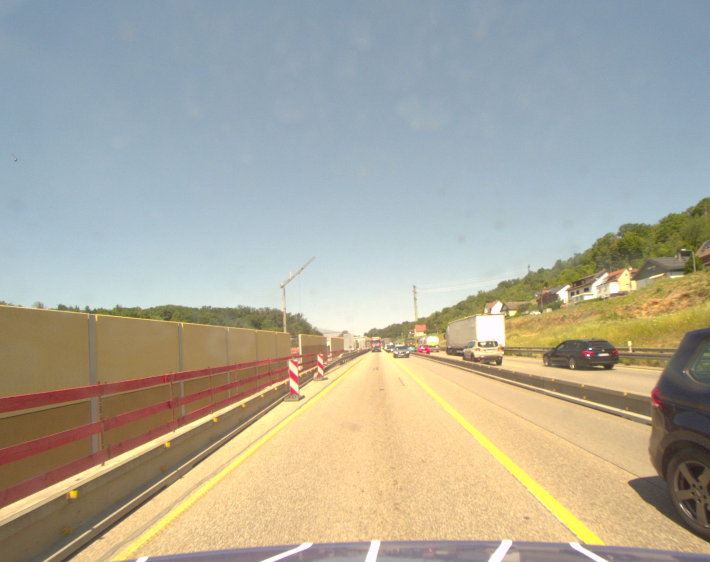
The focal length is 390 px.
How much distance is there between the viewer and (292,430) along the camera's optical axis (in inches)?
297

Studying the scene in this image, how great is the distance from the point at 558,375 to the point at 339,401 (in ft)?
34.9

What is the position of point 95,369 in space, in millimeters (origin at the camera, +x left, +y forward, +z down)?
(7520, 11493, 2610)

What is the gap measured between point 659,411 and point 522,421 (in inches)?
184

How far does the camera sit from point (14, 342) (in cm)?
919

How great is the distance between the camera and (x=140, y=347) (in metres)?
13.7

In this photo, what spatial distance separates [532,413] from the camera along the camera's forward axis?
26.7 feet

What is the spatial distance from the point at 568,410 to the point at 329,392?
7831 millimetres

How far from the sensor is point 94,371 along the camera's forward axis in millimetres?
11461

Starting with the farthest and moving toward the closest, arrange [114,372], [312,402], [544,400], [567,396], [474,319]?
1. [474,319]
2. [114,372]
3. [312,402]
4. [544,400]
5. [567,396]

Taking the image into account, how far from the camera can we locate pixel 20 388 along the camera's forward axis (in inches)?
358

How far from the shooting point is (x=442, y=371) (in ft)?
69.4

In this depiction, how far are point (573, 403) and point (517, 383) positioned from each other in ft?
13.0

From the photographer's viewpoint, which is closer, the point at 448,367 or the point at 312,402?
the point at 312,402

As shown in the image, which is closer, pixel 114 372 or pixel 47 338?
pixel 47 338

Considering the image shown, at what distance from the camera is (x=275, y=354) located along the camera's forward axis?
3030 cm

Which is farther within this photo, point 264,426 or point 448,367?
point 448,367

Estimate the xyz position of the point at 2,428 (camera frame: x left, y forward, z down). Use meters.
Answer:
(3.40, 3.78, 1.43)

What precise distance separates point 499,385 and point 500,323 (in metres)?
20.9

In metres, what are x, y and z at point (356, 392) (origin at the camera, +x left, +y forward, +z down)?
(-0.11, 13.06, 3.87)

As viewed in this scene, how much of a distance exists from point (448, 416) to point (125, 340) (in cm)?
1072

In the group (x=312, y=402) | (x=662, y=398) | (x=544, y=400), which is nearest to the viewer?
(x=662, y=398)

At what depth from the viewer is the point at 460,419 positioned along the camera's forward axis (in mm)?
7855
